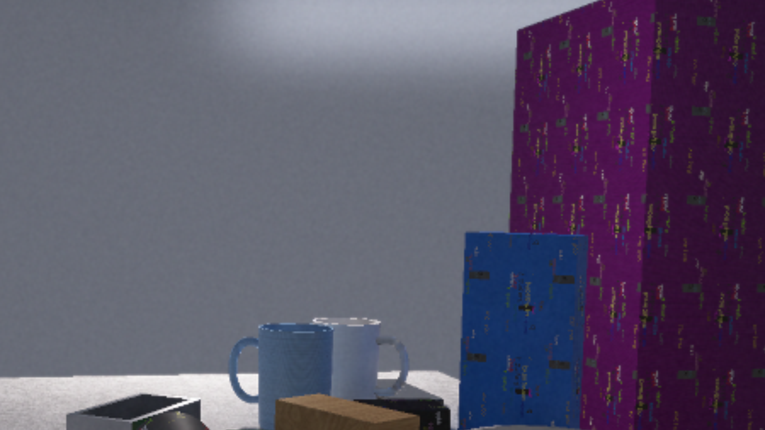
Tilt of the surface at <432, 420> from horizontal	90 degrees
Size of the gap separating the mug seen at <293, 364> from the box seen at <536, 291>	14.0 centimetres
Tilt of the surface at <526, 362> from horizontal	90 degrees
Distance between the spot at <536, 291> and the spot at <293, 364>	26.8 centimetres
